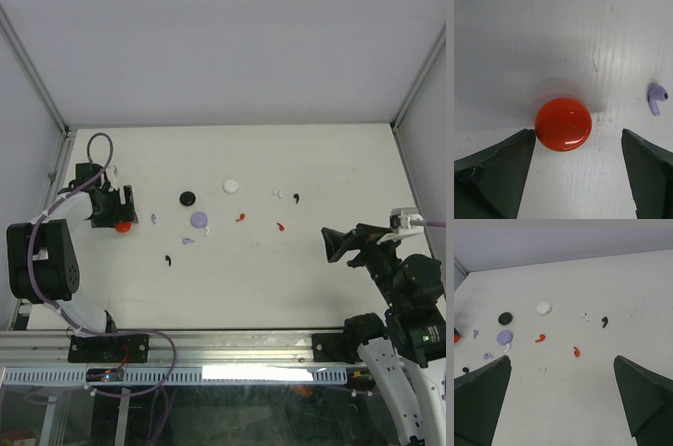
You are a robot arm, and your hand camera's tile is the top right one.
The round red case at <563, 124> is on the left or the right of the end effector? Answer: Left, judging by the image.
